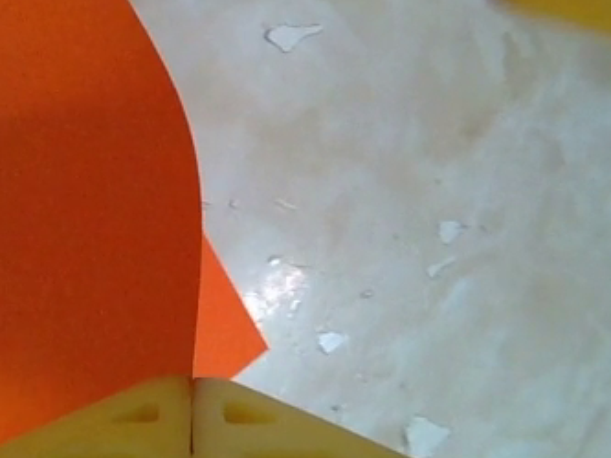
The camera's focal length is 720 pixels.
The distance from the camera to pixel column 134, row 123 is 16 cm.
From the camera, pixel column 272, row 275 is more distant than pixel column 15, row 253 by 4 cm.
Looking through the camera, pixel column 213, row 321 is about 17 cm away.
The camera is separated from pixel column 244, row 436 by 8 cm.
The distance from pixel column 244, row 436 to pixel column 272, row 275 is 10 cm.
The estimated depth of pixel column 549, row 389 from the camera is 24 cm.
